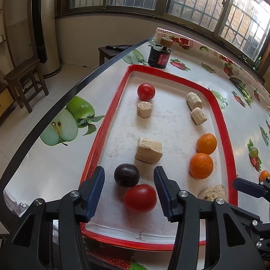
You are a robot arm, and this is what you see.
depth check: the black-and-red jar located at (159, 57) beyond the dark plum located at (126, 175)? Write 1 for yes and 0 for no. 1
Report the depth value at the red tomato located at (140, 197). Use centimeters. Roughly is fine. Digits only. 11
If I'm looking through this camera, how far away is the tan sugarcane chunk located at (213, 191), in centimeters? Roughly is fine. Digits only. 13
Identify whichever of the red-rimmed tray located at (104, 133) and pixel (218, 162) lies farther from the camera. pixel (218, 162)
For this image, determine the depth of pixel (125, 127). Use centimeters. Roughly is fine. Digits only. 19
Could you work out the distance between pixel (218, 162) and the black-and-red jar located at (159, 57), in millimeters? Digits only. 292
